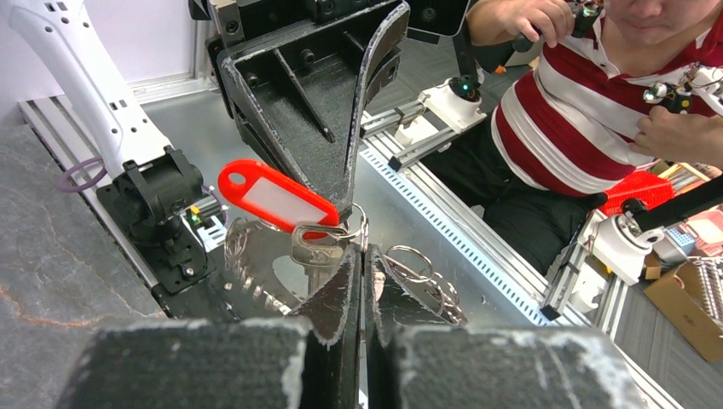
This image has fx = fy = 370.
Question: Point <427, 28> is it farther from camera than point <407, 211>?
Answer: no

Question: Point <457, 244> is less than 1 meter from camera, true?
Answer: yes

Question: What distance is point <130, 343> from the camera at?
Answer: around 0.033 meters

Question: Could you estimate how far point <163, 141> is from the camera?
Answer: around 0.427 meters

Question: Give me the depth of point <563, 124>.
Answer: around 0.802 meters

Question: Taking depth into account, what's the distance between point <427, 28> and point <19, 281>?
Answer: around 0.526 meters

